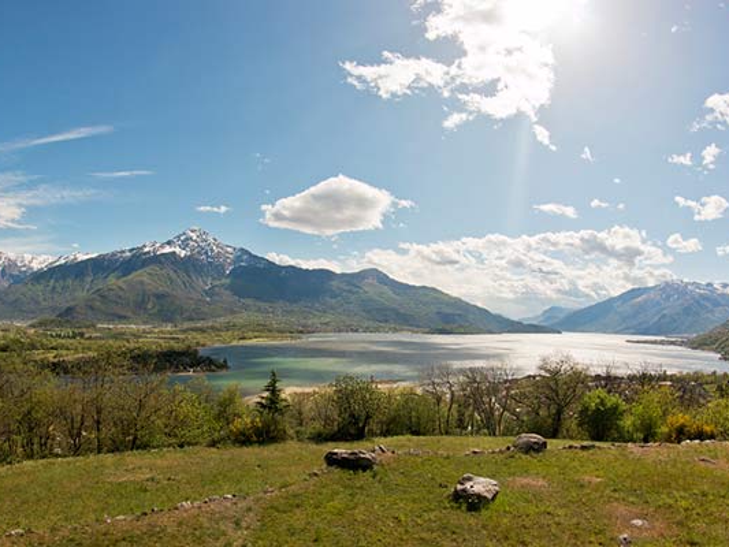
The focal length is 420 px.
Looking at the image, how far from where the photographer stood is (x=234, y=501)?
25320 millimetres

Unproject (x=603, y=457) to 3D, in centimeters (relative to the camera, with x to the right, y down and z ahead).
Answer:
(1793, 1386, 3232)

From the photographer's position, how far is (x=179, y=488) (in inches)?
1195

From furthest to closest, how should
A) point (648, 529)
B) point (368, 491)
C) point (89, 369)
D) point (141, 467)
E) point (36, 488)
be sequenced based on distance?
1. point (89, 369)
2. point (141, 467)
3. point (36, 488)
4. point (368, 491)
5. point (648, 529)

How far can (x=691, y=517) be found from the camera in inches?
820

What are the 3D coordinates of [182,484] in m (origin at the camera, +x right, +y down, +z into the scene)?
(-13.84, 16.05, 31.34)

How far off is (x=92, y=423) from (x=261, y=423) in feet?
89.6

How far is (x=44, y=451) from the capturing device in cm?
5516

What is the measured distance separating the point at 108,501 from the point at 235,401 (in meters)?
46.1

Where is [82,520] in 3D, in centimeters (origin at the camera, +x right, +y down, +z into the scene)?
(-1667, 1460, 2418)

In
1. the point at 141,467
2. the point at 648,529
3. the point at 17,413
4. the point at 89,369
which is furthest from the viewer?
the point at 89,369

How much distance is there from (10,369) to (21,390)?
6.70 metres

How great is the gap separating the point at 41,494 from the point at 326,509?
889 inches

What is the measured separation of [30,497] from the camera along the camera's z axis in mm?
29300

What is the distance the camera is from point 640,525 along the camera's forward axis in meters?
20.2

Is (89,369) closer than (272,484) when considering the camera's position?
No

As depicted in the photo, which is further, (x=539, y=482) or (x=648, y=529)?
(x=539, y=482)

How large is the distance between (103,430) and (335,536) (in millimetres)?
53985

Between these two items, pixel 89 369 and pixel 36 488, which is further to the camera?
pixel 89 369

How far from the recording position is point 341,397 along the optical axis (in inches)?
2416

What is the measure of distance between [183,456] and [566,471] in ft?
116

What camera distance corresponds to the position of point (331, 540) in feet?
64.9

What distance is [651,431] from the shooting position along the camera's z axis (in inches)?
2311
